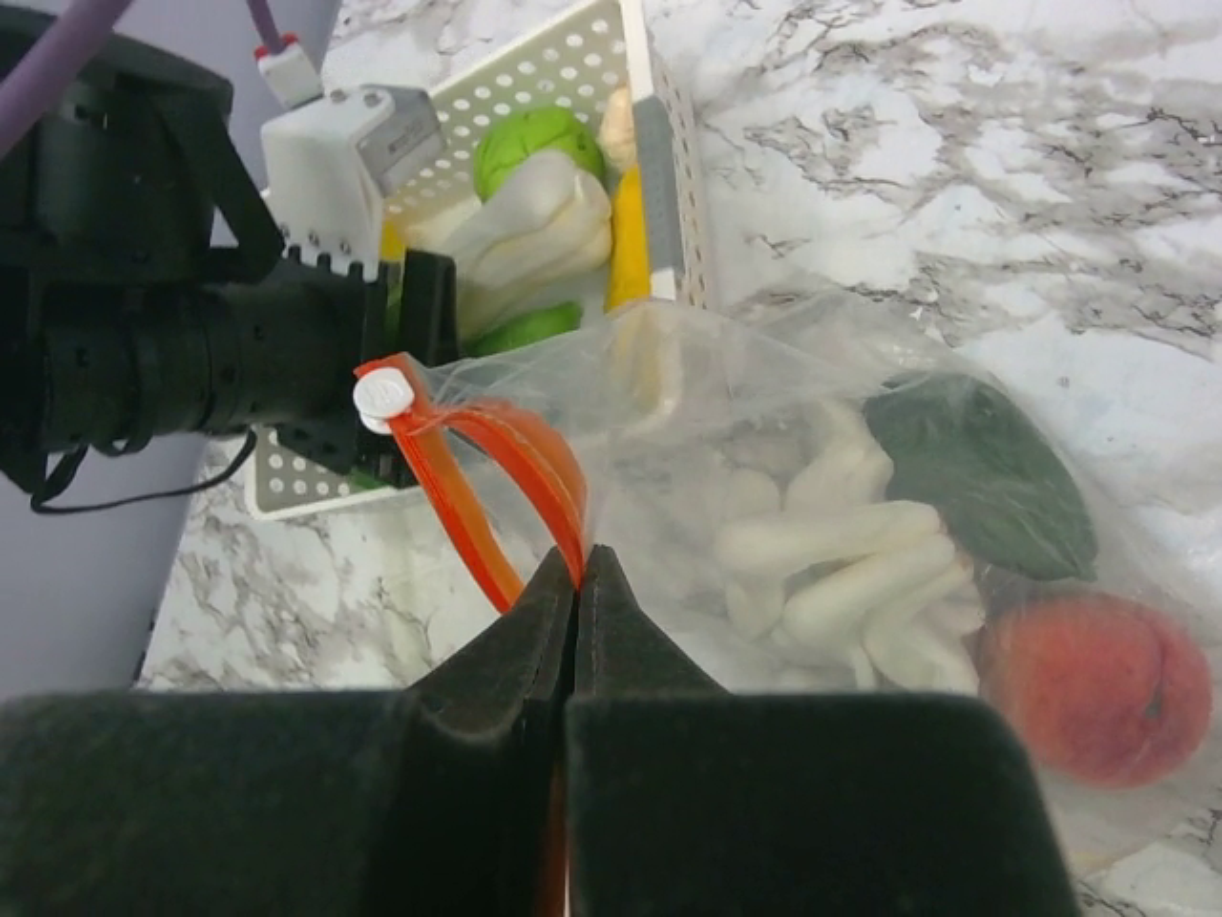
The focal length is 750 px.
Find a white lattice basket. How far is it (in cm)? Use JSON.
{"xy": [596, 48], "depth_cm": 35.5}
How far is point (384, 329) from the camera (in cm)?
29.9
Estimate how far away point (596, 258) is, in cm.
36.4
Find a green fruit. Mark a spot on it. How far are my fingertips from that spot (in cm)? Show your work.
Where the fingertips would meet: at (585, 562), depth ≈ 14.9 cm
Green fruit: at (527, 132), depth ≈ 37.6 cm
Forward = object depth - fingertip depth = 37.6 - 14.9 = 22.7 cm
Right of the fingertips ≈ -3.8 cm
Down from the fingertips ≈ -18.6 cm
Distance = √(forward² + right² + down²) = √(22.7² + (-3.8)² + (-18.6)²) = 29.6 cm
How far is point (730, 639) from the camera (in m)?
0.269
